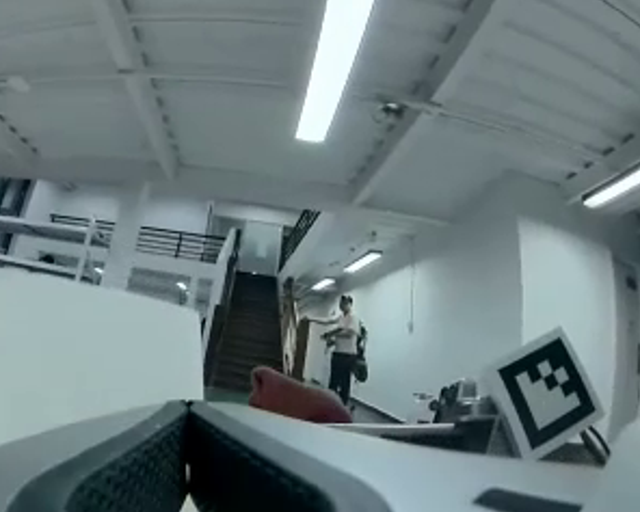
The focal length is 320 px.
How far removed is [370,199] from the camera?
12.542ft

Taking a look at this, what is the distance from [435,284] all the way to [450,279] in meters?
0.286

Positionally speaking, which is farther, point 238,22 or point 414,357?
point 414,357

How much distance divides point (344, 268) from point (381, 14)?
3767mm

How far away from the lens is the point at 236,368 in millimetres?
4815

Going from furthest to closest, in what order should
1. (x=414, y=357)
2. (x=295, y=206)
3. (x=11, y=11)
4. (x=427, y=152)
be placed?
(x=414, y=357) > (x=295, y=206) > (x=427, y=152) > (x=11, y=11)

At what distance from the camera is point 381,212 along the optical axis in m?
3.851

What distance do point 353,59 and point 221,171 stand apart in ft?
7.554

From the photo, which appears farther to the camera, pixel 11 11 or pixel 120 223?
pixel 120 223

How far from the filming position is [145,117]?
2239 millimetres

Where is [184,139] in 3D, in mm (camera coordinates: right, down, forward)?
(-1265, -1181, 2914)

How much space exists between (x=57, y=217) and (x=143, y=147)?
7.868 ft

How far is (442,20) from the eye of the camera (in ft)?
5.718

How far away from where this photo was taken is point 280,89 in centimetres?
232.1

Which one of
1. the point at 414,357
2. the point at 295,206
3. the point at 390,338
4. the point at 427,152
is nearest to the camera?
the point at 427,152

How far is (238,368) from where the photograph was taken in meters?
4.831

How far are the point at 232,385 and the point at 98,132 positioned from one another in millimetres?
4016

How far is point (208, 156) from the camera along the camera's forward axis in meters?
3.230

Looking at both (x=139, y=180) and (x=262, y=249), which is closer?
(x=139, y=180)

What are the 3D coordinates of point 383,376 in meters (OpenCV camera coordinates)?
(0.960, 1.688, 4.769)

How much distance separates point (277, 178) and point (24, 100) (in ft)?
9.224

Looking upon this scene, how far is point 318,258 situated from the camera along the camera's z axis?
518.8cm

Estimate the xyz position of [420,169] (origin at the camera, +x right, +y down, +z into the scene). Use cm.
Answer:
(98.3, -80.3, 325.1)
